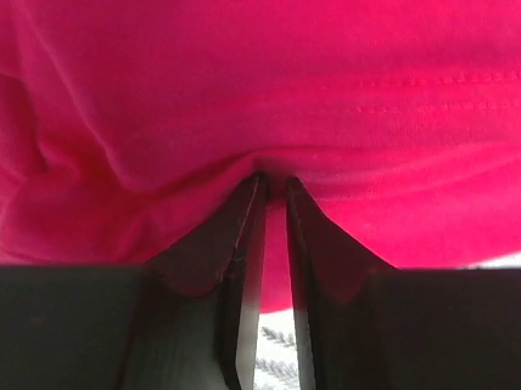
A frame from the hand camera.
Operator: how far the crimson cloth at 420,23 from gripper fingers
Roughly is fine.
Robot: 7 centimeters
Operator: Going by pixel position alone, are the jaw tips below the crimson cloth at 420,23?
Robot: yes
